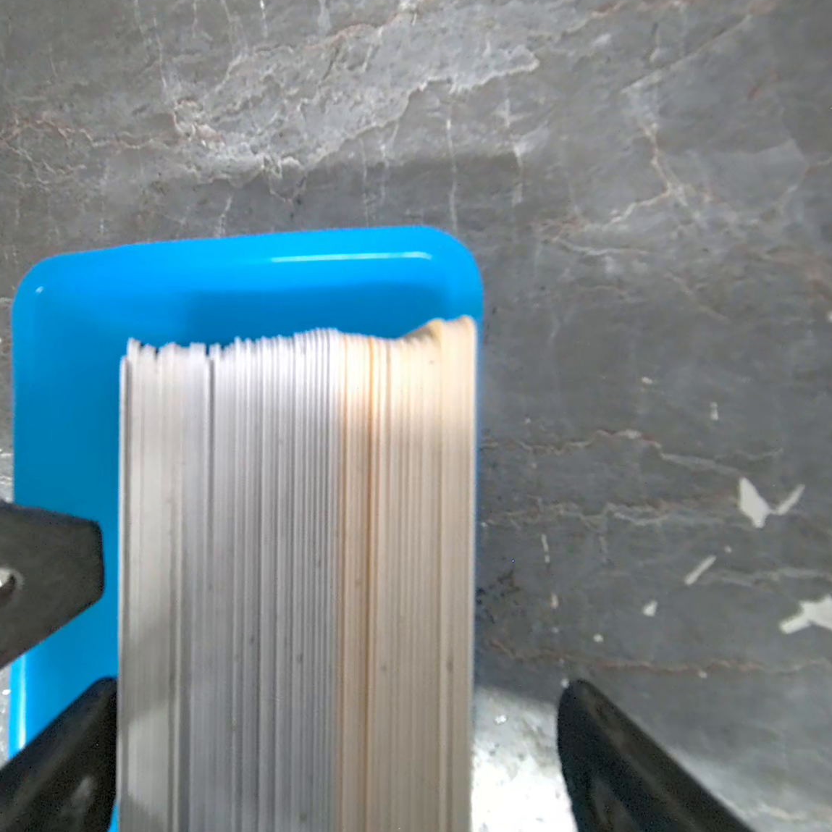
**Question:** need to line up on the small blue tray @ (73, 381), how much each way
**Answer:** 5.8 cm left, 4.8 cm up

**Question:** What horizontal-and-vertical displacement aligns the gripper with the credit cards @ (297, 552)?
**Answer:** 0.7 cm left, 3.6 cm up

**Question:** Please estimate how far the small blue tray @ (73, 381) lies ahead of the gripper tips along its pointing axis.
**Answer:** 3.8 cm

